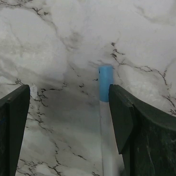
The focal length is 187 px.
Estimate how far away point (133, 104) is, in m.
0.10
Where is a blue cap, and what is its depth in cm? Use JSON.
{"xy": [105, 82], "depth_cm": 16.3}
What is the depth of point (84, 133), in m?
0.17
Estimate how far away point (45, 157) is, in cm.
17.2
